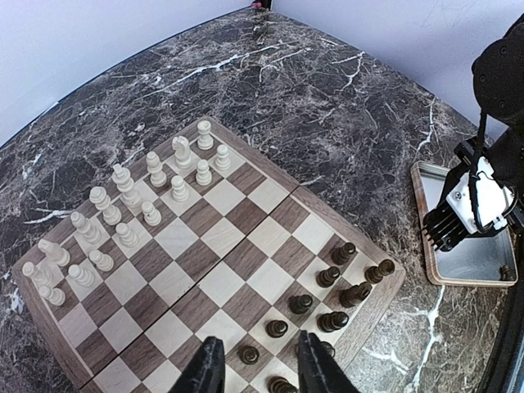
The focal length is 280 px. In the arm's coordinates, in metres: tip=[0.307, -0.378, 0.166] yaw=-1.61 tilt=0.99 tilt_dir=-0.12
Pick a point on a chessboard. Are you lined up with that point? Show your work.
Chessboard: at (248, 241)
Spot straight below the gripper: (243, 352)
Offset right in the picture ≈ 0.004 m
Offset up in the picture ≈ 0.097 m
Picture right, in the arm's axes = (cos(yaw), sin(yaw)) = (cos(-1.61), sin(-1.61)) = (-0.039, -0.999)
Picture up, in the arm's axes = (-sin(yaw), cos(yaw)) = (0.999, -0.039)
Move = offset right * picture right + offset up * picture up = 0.004 * (-0.039, -0.999) + 0.097 * (0.999, -0.039) = (0.097, -0.008) m
Target = tip + move = (0.307, -0.378) + (0.097, -0.008) = (0.404, -0.386) m
Distance to move = sqrt(0.097^2 + (-0.008)^2) = 0.097 m
Lined up (within 0.02 m)? 0.097 >= 0.02, so no
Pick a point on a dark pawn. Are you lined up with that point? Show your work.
Dark pawn: at (375, 273)
Spot straight below the gripper: (243, 352)
Offset right in the picture ≈ 0.116 m
Offset up in the picture ≈ 0.061 m
Picture right, in the arm's axes = (cos(yaw), sin(yaw)) = (cos(-1.61), sin(-1.61)) = (-0.039, -0.999)
Picture up, in the arm's axes = (-sin(yaw), cos(yaw)) = (0.999, -0.039)
Move = offset right * picture right + offset up * picture up = 0.116 * (-0.039, -0.999) + 0.061 * (0.999, -0.039) = (0.056, -0.118) m
Target = tip + move = (0.307, -0.378) + (0.056, -0.118) = (0.363, -0.496) m
Distance to move = sqrt(0.056^2 + (-0.118)^2) = 0.131 m
Lined up (within 0.02 m)? 0.131 >= 0.02, so no
